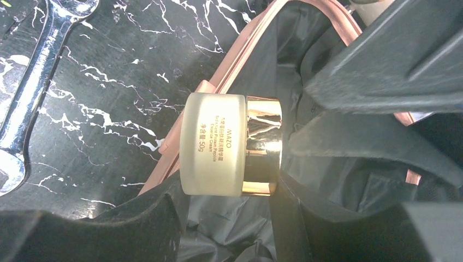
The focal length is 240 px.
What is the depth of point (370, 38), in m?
0.086
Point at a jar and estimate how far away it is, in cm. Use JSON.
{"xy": [231, 143], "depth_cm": 10.4}
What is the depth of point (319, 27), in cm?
30.5
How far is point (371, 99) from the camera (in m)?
0.083
